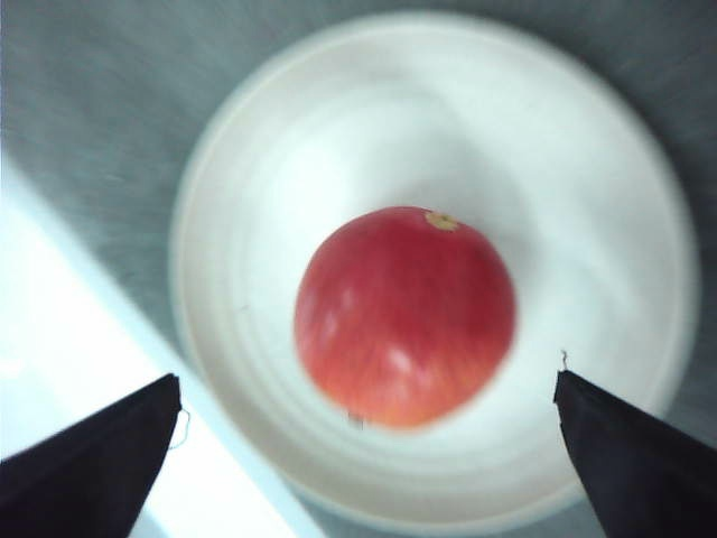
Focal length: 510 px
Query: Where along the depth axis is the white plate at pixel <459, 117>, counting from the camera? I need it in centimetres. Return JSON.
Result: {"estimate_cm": 18.5}
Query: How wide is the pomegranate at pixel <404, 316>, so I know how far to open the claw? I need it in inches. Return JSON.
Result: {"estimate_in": 2.8}
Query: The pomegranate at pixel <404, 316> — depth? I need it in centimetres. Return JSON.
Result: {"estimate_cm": 14.4}
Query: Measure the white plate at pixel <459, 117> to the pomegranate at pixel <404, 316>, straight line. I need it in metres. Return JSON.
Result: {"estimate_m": 0.084}
